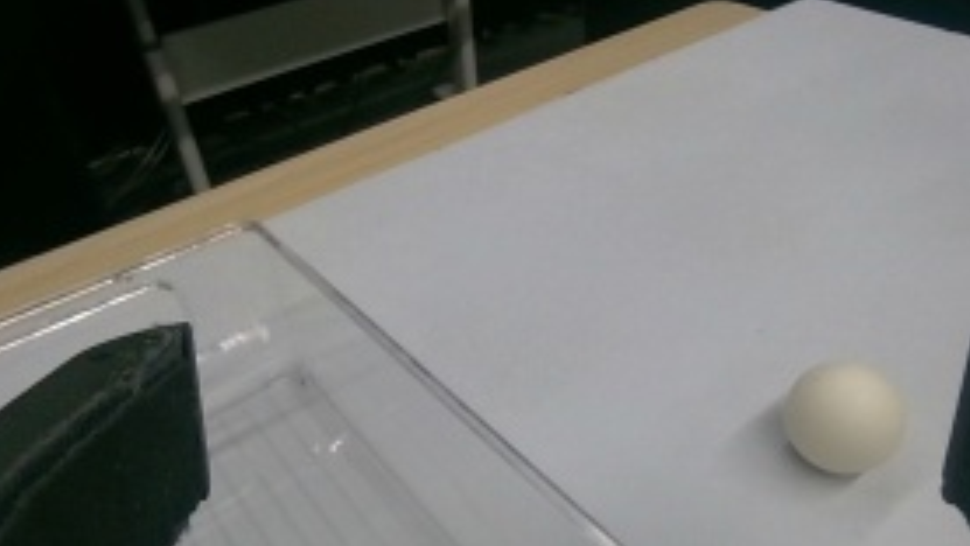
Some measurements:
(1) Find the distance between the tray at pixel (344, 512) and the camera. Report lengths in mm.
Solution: Somewhere near 282 millimeters.
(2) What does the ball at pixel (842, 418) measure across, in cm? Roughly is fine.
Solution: Maybe 4 centimeters.
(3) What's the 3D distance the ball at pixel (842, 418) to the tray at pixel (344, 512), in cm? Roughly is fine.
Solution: Straight line: 18 centimeters.
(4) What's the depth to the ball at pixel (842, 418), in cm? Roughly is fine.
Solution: 26 centimeters, roughly.
